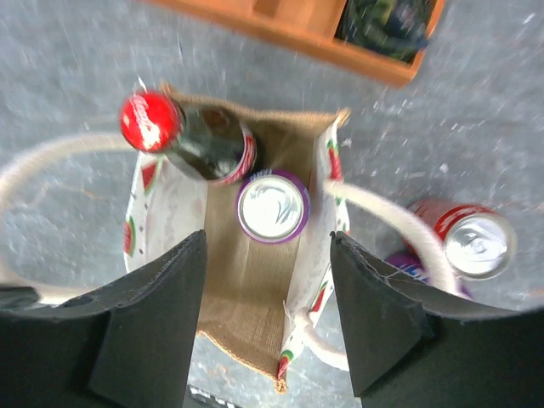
Q1. Euclidean distance, fingertips → the red Coca-Cola can at (x=478, y=238)? Roughly is fine.
A1. 200 millimetres.

Q2. How distant is the cola bottle at (x=205, y=140) from the gripper fingertips? Roughly is fine.
A2. 81 millimetres.

